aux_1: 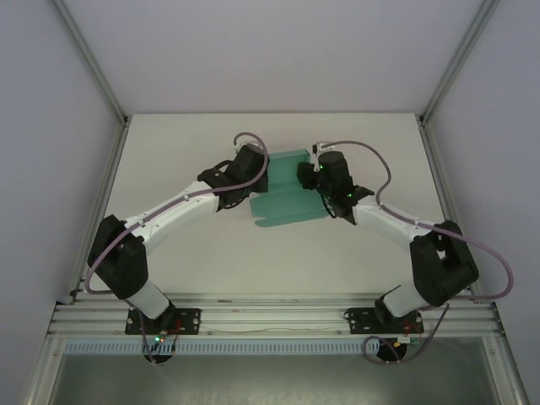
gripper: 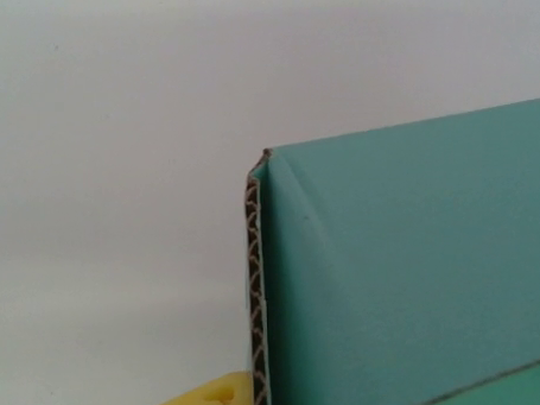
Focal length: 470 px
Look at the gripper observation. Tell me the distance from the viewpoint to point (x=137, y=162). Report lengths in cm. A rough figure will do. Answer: roughly 29 cm
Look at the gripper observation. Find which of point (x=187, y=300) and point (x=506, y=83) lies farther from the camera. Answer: point (x=506, y=83)
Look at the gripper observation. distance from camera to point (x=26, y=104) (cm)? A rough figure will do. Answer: roughly 29 cm
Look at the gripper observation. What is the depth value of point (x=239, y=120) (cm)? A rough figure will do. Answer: roughly 31 cm
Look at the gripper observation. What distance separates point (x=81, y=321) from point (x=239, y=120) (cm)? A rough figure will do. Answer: roughly 16 cm
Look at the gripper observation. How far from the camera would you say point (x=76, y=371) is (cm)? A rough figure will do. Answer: roughly 24 cm
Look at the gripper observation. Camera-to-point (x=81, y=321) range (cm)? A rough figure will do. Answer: roughly 25 cm
